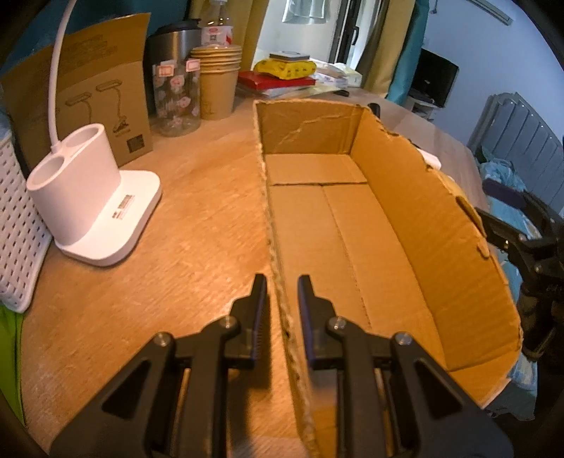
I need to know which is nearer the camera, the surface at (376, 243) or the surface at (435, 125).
the surface at (376, 243)
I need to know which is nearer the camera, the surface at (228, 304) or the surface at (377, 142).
the surface at (228, 304)
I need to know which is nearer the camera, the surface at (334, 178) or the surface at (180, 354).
the surface at (180, 354)
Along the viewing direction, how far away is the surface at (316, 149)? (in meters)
about 0.230 m
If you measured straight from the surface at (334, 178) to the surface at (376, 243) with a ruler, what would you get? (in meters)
about 0.080 m
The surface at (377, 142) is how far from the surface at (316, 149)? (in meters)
about 0.070 m
